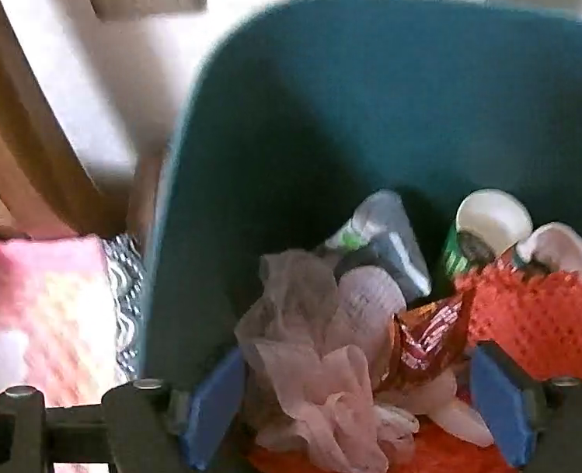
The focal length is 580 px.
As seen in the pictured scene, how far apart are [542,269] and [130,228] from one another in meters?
0.36

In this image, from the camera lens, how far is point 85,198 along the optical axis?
463mm

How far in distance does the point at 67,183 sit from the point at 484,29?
331 mm

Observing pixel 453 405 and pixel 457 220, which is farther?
pixel 457 220

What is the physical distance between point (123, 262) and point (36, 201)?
90mm

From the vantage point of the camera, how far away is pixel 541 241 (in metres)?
0.29

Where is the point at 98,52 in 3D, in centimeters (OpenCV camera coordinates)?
(-16.4, -15.1, 44.9)

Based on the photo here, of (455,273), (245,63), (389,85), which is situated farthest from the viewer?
(455,273)

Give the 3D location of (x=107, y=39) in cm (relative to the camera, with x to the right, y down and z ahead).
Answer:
(-15.2, -15.8, 43.5)

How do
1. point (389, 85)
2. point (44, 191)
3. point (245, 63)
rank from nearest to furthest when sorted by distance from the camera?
point (245, 63) → point (389, 85) → point (44, 191)

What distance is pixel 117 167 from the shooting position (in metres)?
0.59

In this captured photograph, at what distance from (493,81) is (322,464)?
7.98 inches

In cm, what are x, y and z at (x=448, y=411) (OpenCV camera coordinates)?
(7.8, 9.0, 27.7)

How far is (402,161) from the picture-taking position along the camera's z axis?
32.2 cm

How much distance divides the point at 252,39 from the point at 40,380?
1.155 ft

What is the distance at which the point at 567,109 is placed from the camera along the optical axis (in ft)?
0.84

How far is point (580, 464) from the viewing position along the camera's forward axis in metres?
0.07

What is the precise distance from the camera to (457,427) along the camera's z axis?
276 millimetres

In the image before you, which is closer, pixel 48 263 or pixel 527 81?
pixel 527 81

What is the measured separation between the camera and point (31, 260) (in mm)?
466

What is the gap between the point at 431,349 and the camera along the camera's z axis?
0.27 meters

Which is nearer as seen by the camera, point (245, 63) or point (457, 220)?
point (245, 63)

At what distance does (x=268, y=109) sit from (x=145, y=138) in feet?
1.06
